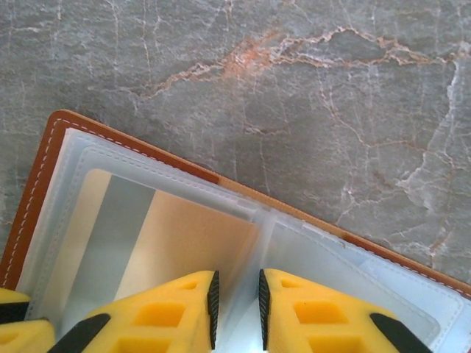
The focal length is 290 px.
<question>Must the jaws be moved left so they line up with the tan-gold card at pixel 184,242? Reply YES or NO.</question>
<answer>YES</answer>
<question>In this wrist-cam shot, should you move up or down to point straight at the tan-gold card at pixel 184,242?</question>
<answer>up</answer>
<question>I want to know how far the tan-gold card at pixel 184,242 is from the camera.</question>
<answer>about 0.090 m</answer>
